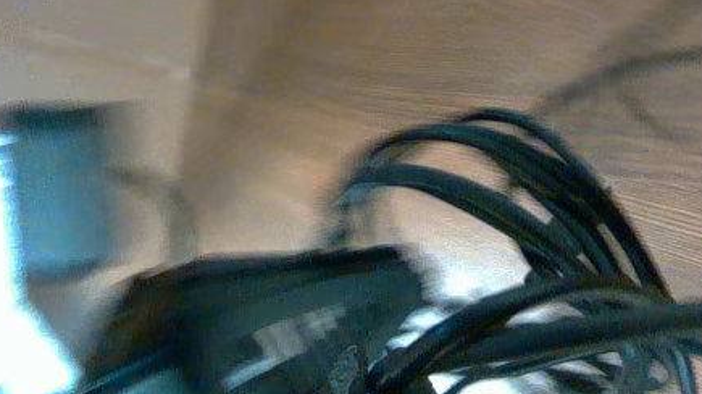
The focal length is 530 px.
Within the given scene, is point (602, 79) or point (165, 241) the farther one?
point (165, 241)

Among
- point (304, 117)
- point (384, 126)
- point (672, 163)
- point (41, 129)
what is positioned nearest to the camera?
point (41, 129)

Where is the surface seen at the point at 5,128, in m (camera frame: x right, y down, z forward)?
(-0.084, -0.017, 0.132)

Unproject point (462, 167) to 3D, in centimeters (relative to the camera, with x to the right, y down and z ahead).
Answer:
(7.5, -2.0, 34.5)

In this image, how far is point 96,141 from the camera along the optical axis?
5.52 inches

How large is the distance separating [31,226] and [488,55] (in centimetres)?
27.9

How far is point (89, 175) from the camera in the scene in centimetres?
14.0

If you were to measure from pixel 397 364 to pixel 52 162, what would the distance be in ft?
0.338

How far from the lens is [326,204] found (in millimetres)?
471

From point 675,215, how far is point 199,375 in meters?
0.217

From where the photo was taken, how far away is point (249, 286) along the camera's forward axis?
15.8cm

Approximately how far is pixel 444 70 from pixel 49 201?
0.931ft

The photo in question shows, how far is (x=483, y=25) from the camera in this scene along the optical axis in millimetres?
339

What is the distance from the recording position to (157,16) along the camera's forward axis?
0.745 m

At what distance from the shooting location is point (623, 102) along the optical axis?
0.259 meters

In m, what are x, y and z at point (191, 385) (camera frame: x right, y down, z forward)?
(-0.041, 0.048, 0.139)

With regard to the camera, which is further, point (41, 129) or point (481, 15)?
point (481, 15)

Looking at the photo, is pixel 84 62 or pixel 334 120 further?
pixel 84 62

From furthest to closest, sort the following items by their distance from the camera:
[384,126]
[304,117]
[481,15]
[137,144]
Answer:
[137,144] → [304,117] → [384,126] → [481,15]

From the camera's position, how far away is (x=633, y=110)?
0.835 feet

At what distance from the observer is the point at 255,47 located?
616 mm

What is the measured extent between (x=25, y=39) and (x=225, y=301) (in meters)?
0.679

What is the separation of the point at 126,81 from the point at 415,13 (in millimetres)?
503
